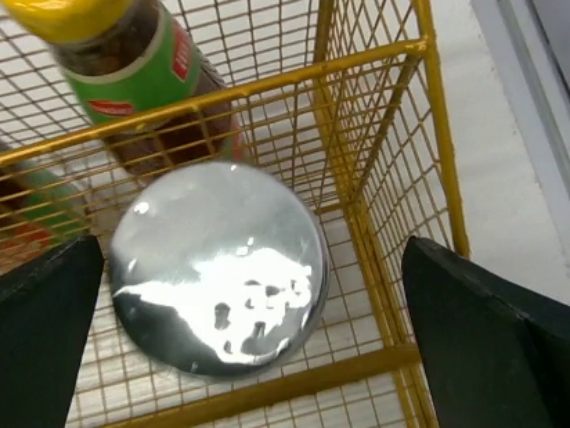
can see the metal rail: yes
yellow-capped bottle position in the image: column 87, row 7
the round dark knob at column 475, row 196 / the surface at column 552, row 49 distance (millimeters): round dark knob not found
